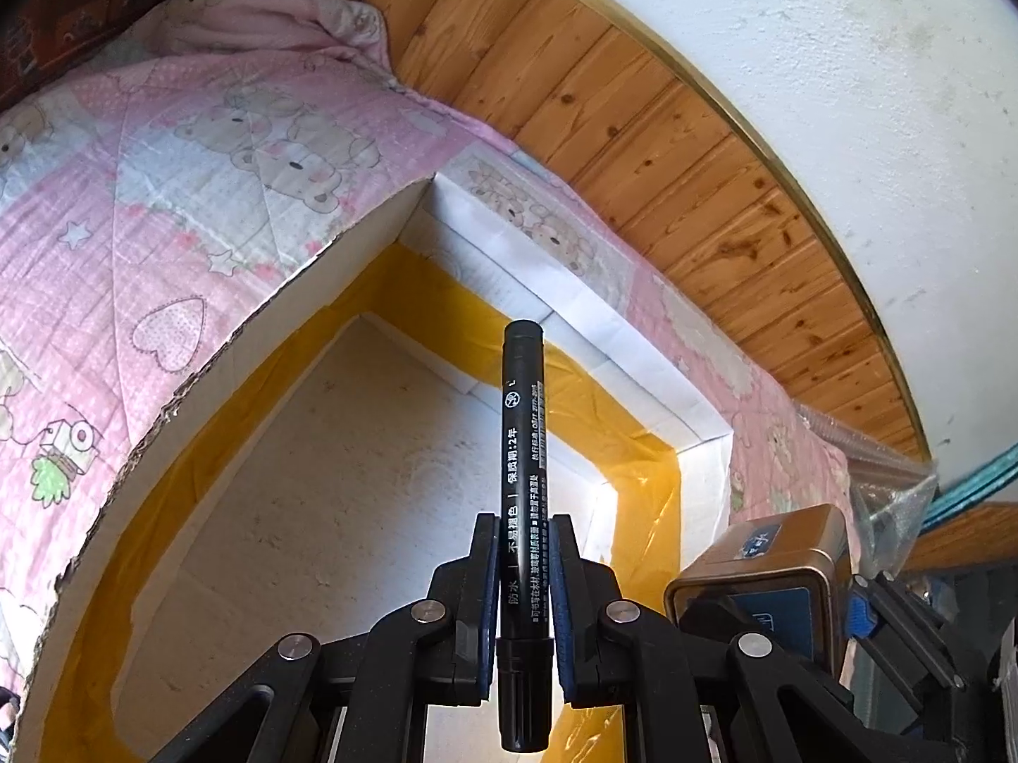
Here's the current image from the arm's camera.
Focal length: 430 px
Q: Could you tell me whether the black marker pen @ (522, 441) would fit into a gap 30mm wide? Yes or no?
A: yes
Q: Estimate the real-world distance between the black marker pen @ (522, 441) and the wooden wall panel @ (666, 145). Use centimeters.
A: approximately 48.9cm
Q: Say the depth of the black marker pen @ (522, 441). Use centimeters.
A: approximately 12.5cm
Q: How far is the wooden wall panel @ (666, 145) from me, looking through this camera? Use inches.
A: approximately 17.1in
